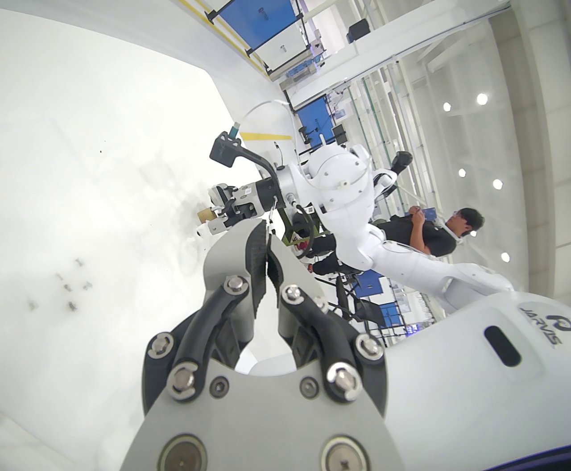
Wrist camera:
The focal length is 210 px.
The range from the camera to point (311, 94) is 4472 mm.
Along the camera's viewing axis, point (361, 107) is 5045 mm out.
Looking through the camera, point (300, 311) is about 81 mm away.
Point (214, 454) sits 46 mm from the camera.
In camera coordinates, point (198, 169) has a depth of 463 mm.
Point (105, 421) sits 192 mm from the camera.
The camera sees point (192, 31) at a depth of 2098 mm.
